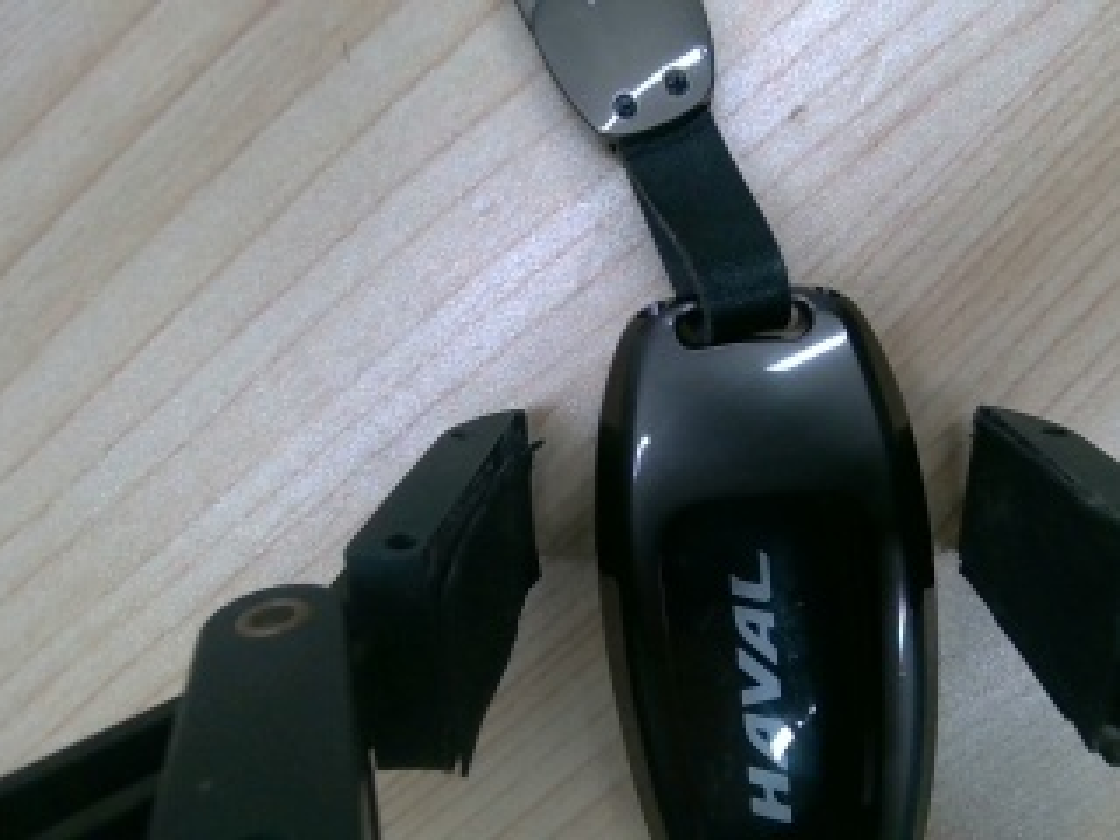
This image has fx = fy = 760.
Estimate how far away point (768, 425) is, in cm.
8.8
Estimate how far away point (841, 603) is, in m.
0.089
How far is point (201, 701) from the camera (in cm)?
5.4
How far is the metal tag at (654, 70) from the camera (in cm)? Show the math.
True size: about 2.0 cm
Edges: (551, 70), (712, 70)
Apparent size = 712 - 551 = 161 px
Distance from the camera = focal length * true size / apparent size = 760 * 2.0 / 161 = 9.4 cm
